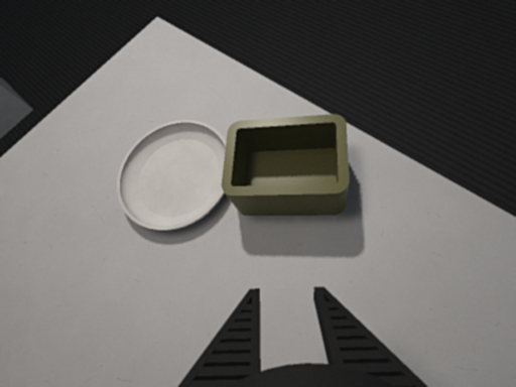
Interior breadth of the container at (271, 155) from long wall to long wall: 0.061 m
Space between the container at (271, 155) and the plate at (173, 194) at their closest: 0.005 m
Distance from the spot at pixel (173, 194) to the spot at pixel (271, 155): 0.115 m
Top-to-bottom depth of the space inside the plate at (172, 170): 0.013 m
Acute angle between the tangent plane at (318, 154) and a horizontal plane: 1°
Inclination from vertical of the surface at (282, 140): 0°
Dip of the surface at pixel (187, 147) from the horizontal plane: 0°
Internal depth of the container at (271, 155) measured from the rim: 0.045 m
